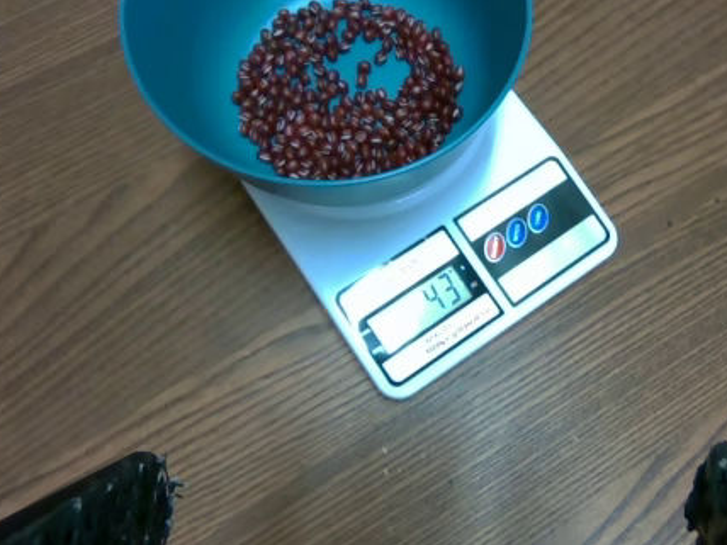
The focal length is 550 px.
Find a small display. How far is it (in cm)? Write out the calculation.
Pixel: (439, 296)
Endpoints: (378, 336), (462, 280)
Size in pixels = sqrt((462 - 378)**2 + (336 - 280)**2) = 101 px
Real size ~ 5.2 cm
Depth = focal length * real size / size in pixels = 550 * 5.2 / 101 = 28.3 cm
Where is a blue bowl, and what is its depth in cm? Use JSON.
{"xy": [192, 24], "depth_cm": 25.4}
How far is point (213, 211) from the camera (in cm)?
30.7
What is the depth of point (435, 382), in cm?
28.9
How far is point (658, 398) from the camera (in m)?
0.292
